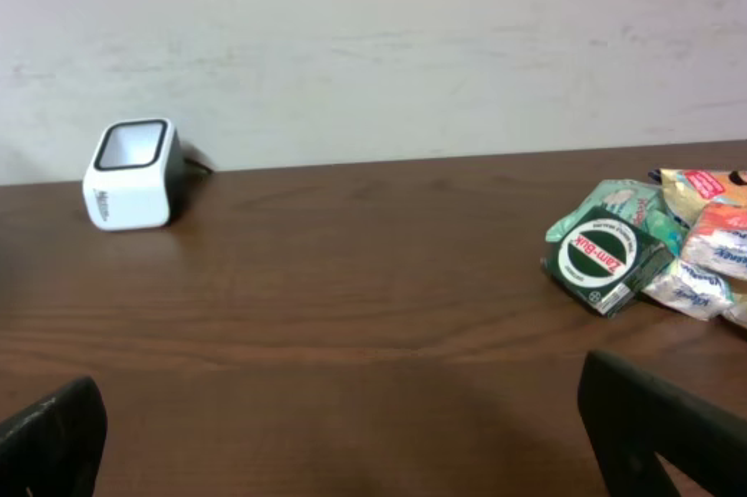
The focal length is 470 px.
**Which is nearer to the fingertips of the gripper, the dark green Zam-Buk box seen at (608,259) or the red label seen at (707,186)? Format: JSON**
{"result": "dark green Zam-Buk box"}

